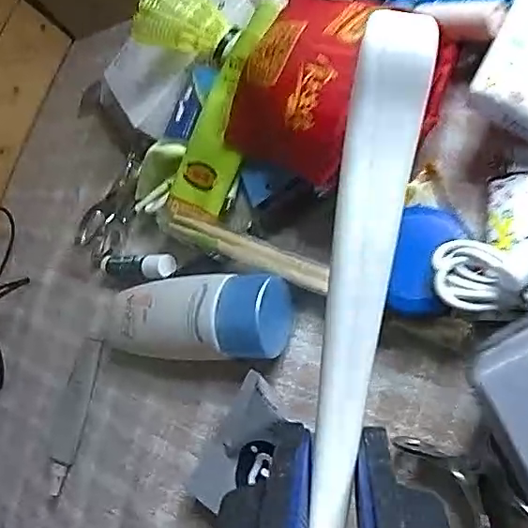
Hey, can you tell me if the lotion bottle near (x=204, y=318) is wider than 3 cm? Answer in JSON.
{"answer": true}
To end up at the lotion bottle near (x=204, y=318), should the red pouch near (x=303, y=88) be nudged left or right? Answer in JSON.
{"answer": "left"}
In this photo, which way must the lotion bottle near (x=204, y=318) travel vertically to reach the red pouch near (x=303, y=88): up or down? Answer in JSON.
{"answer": "up"}
